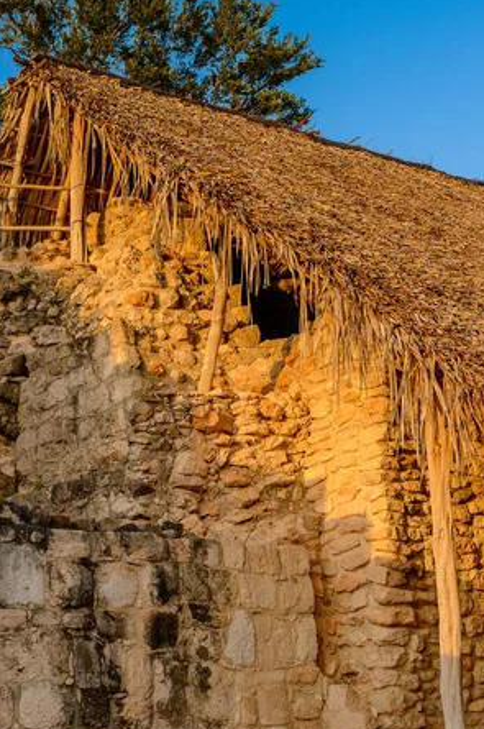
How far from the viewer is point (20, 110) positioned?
10.2m

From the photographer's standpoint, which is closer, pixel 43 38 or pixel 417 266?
pixel 417 266

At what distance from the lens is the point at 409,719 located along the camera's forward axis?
6.98 meters

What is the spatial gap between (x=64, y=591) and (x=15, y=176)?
467 cm

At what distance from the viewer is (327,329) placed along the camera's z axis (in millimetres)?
8089

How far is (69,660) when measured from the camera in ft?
21.4

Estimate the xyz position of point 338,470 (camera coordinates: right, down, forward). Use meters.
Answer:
(0.61, 0.67, 7.73)

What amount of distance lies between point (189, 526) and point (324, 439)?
1.07m

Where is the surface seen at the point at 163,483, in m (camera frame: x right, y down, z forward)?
(-0.49, 0.75, 7.64)

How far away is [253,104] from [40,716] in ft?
45.2

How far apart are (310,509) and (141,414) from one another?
1251 millimetres

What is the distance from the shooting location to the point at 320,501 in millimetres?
7798

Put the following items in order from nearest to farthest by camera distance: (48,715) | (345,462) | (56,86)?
(48,715)
(345,462)
(56,86)

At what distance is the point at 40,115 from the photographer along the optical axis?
33.4ft

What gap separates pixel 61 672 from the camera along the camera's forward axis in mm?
6481

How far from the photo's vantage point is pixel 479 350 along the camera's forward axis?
6779 millimetres

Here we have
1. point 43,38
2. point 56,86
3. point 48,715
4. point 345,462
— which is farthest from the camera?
point 43,38

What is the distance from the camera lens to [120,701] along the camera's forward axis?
21.8ft

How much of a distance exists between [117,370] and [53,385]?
0.93 meters

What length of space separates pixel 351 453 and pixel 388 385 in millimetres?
498

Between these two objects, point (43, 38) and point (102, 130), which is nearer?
point (102, 130)

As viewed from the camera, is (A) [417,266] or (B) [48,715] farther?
(A) [417,266]

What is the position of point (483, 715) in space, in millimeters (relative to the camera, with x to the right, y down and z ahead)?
(1423, 2067, 7200)
